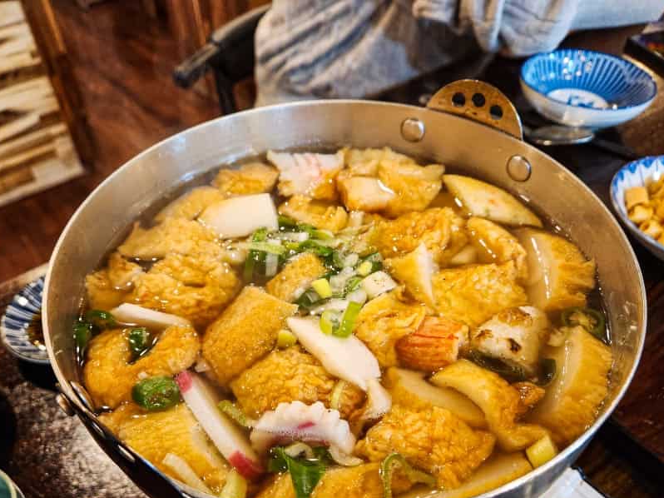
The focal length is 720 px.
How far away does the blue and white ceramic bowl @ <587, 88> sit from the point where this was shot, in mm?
The depth is 588 mm.
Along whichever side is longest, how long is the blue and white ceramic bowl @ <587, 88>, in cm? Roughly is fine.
It's about 11 cm long.
